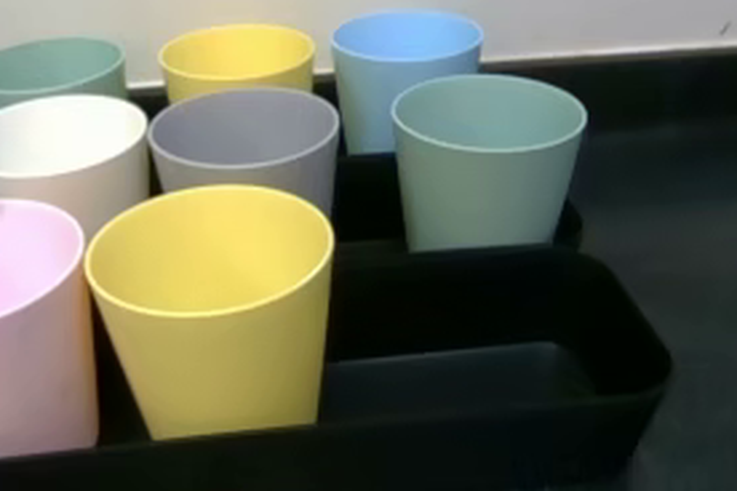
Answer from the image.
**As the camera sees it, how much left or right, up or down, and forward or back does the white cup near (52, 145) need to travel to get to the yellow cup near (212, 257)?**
right by 3.0 inches / down by 1.8 inches / back by 2.5 inches

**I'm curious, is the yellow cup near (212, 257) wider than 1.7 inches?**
yes

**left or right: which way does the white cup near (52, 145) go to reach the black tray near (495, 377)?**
right

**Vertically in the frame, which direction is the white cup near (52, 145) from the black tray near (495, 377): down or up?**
up

